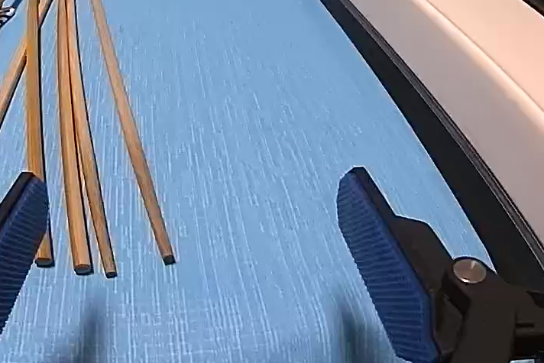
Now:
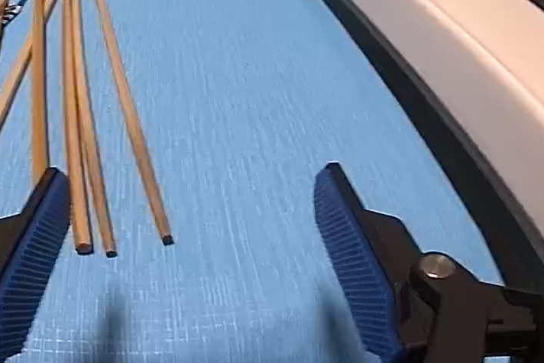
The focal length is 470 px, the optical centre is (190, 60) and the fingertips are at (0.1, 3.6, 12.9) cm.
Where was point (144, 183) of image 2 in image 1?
[143, 199]
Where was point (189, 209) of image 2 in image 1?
[190, 225]
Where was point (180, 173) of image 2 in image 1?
[181, 187]
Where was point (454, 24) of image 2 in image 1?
[461, 31]
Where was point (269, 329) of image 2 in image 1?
[274, 352]
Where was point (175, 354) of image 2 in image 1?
out of view
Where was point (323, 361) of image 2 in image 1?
out of view
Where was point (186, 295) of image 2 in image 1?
[189, 318]
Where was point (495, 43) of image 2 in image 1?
[502, 52]
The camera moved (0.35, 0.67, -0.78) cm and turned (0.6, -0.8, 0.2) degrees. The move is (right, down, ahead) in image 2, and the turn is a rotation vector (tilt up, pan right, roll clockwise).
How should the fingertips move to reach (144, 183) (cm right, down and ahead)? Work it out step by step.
In image 1: (143, 199)
Lens distortion: small
With the camera's turn undone = (143, 199) rotated by (-0.6, 0.8, -0.2) degrees = (150, 204)
Parallax in y = 204 - 183 = 21 px
Pixels from centre = 204 - 60 = 144 px
Depth = (focal length · move down - pixels from centre · move ahead) / parallax = (470 · 0.67 - 144 · (-0.78)) / 21 = (314.9 - (-112.32)) / 21 = 427.22 / 21 = 20.3 cm
Right of the camera ≈ -2.1 cm
Down from the camera ≈ 5.5 cm
From the fingertips = (right, down, depth) - fingertips = (-2.1, 5.5, 20.3) - (0.1, 3.6, 12.9) = (-2.2, 1.9, 7.4) cm
If I closed now, would that point be between the fingertips? no
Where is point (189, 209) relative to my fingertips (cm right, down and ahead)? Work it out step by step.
In image 1: (190, 225)
Lens distortion: too large to triangulate
Estimated depth ≈ 18.5 cm
Right of the camera ≈ -0.1 cm
Down from the camera ≈ 6.1 cm
From the fingertips = (right, down, depth) - fingertips = (-0.1, 6.1, 18.5) - (0.1, 3.6, 12.9) = (-0.2, 2.5, 5.6) cm
If I closed now, would that point be between the fingertips? no
